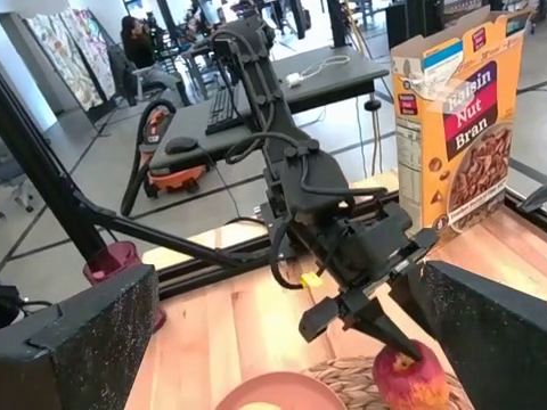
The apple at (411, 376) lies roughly 33.2 centimetres from the fingertips.
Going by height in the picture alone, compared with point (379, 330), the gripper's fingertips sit higher.
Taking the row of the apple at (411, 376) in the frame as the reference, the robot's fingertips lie above it.
